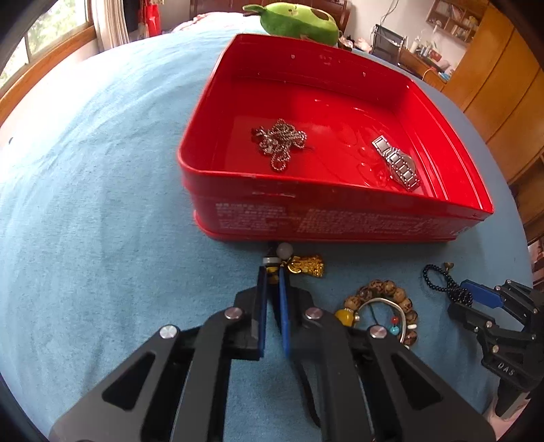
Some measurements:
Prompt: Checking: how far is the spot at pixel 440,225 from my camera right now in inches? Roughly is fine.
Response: That's 5 in.

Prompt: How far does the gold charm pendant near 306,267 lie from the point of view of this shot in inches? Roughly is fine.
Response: 5 in or so.

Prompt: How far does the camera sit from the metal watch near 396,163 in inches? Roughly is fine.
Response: The camera is 7 in from the metal watch near 396,163.

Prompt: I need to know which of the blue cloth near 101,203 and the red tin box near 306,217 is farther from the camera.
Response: The blue cloth is the more distant one.

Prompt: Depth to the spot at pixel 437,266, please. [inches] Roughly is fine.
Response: 6 in, roughly.

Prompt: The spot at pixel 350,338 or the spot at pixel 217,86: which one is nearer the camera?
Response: Looks like the spot at pixel 350,338.

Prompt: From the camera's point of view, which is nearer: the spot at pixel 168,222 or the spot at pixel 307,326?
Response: Closer: the spot at pixel 307,326

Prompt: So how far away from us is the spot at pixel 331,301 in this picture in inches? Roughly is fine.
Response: Roughly 5 in from the viewpoint.

